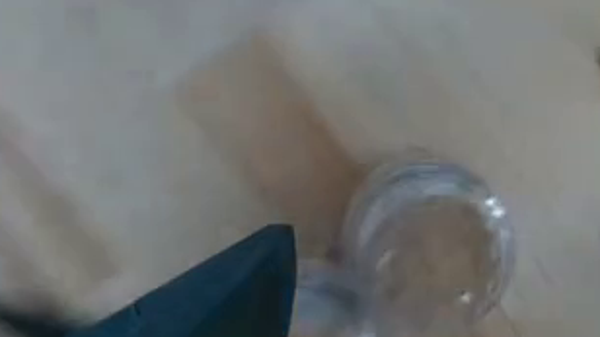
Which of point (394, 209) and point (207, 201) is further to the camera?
point (207, 201)

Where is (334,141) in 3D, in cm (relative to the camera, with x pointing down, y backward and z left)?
(-0.8, -19.3, -1.1)

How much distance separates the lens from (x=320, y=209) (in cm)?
19.6

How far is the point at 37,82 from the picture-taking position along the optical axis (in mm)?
201

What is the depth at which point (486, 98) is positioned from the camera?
18.6 cm

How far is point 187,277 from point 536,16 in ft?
0.464

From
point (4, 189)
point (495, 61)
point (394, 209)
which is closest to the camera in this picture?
point (394, 209)

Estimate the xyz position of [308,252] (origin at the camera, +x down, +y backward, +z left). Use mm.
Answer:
(26, -198, -4)

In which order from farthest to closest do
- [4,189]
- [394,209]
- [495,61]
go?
[4,189]
[495,61]
[394,209]

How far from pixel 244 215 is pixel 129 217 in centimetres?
3.4

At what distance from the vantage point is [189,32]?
0.637ft

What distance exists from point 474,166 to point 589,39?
2.09 inches

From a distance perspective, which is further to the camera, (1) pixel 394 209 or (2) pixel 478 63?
(2) pixel 478 63

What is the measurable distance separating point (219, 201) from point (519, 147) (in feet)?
0.306

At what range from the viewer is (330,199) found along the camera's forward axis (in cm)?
19.6

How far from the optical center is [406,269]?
0.135m

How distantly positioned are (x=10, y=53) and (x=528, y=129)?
15.6cm

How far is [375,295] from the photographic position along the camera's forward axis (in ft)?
0.453

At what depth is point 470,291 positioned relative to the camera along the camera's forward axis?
13.4 centimetres

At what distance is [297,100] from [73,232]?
7.8cm

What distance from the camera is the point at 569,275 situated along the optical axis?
7.48 inches

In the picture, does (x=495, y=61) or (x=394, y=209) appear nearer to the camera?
(x=394, y=209)

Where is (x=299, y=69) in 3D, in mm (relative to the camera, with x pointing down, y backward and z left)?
(-30, -192, 0)
